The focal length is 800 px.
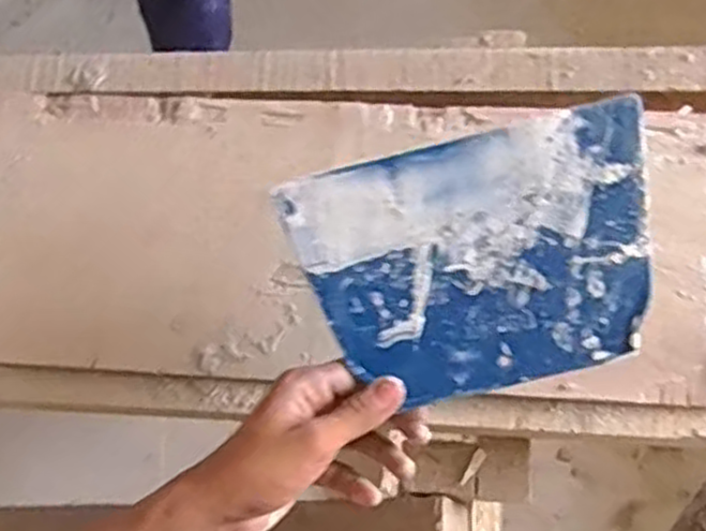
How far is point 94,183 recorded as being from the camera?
583 millimetres

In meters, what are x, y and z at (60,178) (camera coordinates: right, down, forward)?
(-0.212, -0.063, 0.587)

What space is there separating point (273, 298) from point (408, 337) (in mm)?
122

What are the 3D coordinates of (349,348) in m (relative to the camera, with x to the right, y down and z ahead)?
(-0.002, 0.049, 0.469)

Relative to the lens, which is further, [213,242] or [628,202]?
[213,242]

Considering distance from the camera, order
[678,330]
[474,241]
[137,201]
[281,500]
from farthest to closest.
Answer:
1. [137,201]
2. [678,330]
3. [474,241]
4. [281,500]

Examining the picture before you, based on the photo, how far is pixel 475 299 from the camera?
0.46 meters

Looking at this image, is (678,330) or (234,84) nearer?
(678,330)

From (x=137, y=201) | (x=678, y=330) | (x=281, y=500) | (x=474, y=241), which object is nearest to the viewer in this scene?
(x=281, y=500)

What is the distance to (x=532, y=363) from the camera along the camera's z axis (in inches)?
17.95

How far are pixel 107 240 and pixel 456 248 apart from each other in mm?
258

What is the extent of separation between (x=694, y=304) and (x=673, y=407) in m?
0.07

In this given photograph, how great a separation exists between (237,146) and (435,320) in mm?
212

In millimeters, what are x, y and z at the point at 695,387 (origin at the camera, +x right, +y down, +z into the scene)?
(219, 78, 505)

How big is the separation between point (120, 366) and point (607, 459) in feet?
3.74

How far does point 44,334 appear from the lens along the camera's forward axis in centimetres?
56.0

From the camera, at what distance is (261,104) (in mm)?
595

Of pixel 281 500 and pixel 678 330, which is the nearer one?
pixel 281 500

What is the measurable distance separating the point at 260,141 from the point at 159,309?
0.14 meters

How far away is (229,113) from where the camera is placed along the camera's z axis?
1.951 feet

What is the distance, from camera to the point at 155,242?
0.57 metres

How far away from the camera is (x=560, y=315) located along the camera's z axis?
45.6 cm

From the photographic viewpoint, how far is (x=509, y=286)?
0.46 meters
